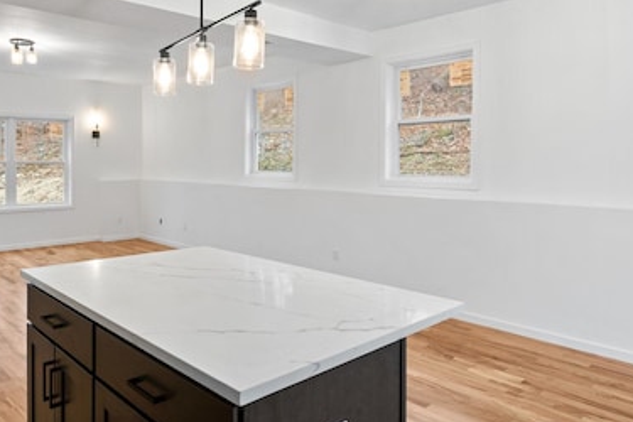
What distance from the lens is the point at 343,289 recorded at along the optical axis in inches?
72.2

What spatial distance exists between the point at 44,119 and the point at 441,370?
633 centimetres

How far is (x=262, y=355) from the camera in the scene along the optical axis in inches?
47.5

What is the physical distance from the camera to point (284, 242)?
18.7 feet

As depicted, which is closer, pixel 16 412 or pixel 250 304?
pixel 250 304

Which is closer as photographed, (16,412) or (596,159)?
(16,412)

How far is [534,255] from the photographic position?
13.2 ft

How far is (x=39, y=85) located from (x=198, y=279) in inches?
250

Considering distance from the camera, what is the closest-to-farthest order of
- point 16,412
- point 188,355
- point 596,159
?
point 188,355, point 16,412, point 596,159

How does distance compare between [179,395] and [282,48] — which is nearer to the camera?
[179,395]

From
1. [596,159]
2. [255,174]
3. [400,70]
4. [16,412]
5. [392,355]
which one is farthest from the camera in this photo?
[255,174]

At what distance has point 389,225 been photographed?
476 centimetres

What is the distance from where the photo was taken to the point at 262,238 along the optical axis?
5.94 m

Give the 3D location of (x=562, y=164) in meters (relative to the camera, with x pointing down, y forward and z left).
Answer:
(-0.35, 3.90, -1.71)

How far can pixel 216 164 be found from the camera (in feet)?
21.8

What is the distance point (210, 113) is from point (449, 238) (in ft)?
12.2

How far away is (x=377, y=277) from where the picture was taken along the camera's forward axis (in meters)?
4.91

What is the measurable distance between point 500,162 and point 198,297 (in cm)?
317

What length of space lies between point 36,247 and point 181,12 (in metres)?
5.17

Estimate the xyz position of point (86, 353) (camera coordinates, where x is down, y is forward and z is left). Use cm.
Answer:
(45, 154, 73)

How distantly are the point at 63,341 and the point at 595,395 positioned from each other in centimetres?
288

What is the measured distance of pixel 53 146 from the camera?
23.3 feet

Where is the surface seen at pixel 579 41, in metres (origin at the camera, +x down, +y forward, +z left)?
(-1.20, 3.75, -1.79)
